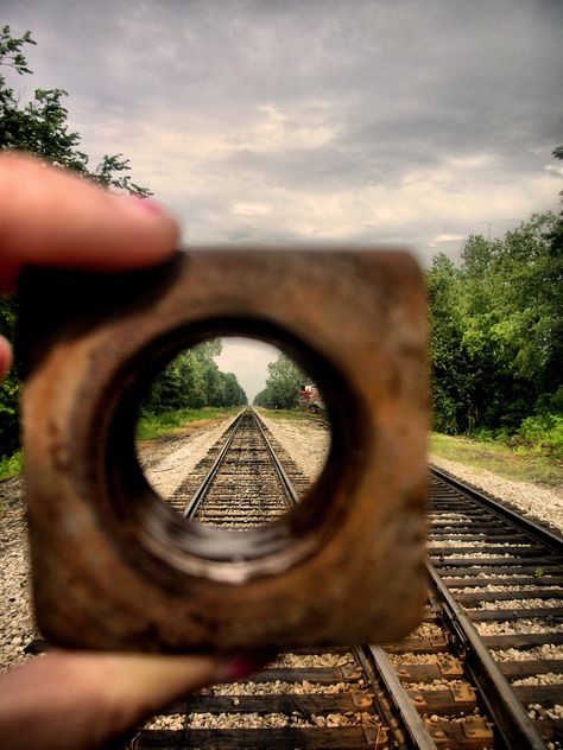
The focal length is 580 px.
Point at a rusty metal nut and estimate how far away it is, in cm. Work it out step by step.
Pixel: (198, 565)
Endpoints: (31, 547), (423, 362)
Apparent span = sqrt((423 - 31)^2 + (547 - 362)^2) = 433 px
Actual span: about 4.9 cm
Distance from the camera = focal length * actual span / apparent span = 580 * 4.9 / 433 = 6.6 cm
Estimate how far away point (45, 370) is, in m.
0.066
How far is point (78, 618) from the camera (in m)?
0.066
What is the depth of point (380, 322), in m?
0.065
